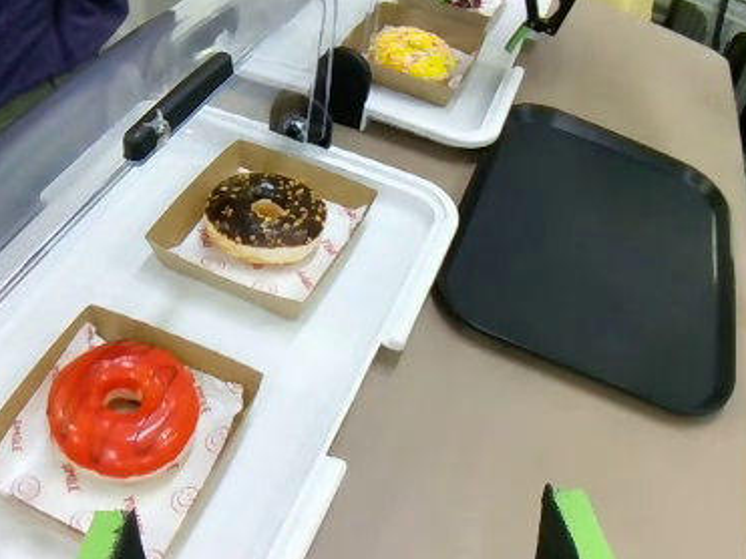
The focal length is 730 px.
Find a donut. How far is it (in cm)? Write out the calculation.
Position in the image: (121, 401)
Edges: (51, 389), (194, 429)
Apparent span = √((194 - 51)² + (429 - 389)²) = 148 px
Physical span ≈ 9.0 cm
Depth = focal length × physical span / apparent span = 730 × 9.0 / 148 = 44.4 cm
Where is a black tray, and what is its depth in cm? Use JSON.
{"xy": [592, 254], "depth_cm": 60.3}
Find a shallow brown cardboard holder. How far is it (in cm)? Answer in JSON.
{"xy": [238, 155], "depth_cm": 60.1}
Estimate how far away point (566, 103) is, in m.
0.77
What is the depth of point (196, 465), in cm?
42.7
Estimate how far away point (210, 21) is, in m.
0.46
